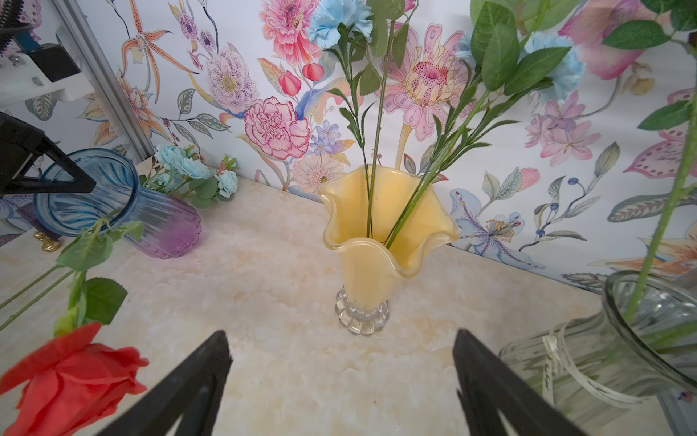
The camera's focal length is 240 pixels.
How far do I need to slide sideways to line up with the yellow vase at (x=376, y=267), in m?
Best guess: 0.033 m right.
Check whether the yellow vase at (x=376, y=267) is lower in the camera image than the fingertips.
No.
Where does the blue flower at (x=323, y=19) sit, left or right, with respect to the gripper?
Left, no doubt.
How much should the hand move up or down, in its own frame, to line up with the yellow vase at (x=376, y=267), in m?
You'd move 0.064 m down.
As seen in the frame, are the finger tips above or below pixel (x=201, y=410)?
The finger tips appear above pixel (x=201, y=410) in the frame.
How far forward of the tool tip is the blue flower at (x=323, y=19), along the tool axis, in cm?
The blue flower at (x=323, y=19) is 24.7 cm ahead.
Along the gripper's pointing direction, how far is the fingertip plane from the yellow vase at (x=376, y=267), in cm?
Approx. 12.5 cm.
